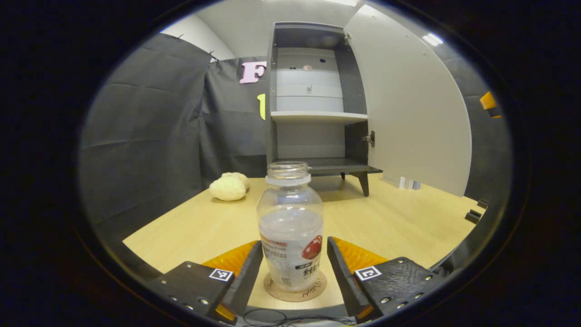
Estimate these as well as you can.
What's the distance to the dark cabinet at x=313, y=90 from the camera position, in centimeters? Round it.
72 cm

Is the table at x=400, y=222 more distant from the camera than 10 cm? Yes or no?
yes

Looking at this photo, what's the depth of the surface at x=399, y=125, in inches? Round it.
12 in

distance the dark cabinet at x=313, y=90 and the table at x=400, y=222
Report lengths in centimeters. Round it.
81 cm

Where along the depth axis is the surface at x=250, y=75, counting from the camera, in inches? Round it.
46 in

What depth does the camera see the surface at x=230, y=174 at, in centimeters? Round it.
62 cm

